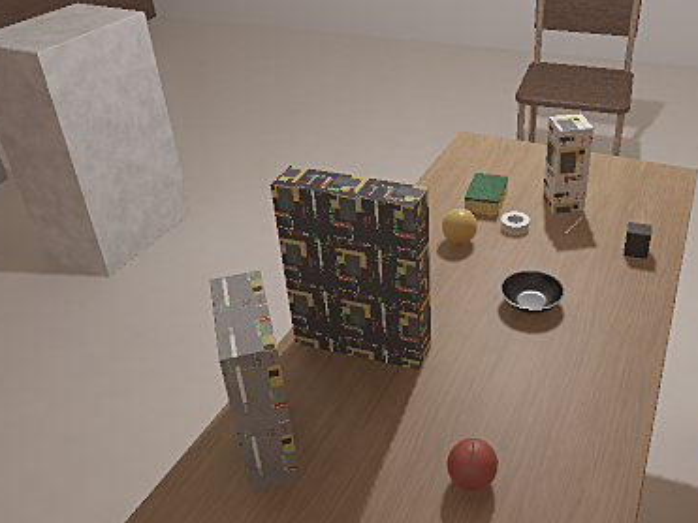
- what's the real distance the bowl at (531, 290) to the point at (311, 301)
- 38.0 centimetres
- Compared with the point at (456, 266), is the box at (356, 264) farther from the camera? Write 1 for yes and 0 for no.
- 0
- Using depth, how far is the box at (356, 264) from the sponge at (486, 194)?
- 50.3 centimetres
- What's the range from the camera to the sponge at (486, 194)?
- 142.5 centimetres
- Depth estimate for the bowl at (531, 290), please.
- 120.9 centimetres
- Work out how far the point at (350, 290) is from the camera's viewpoint.
- 104.9 centimetres
- Distance from the point at (318, 256) to the point at (448, 243)?
- 39.1 centimetres
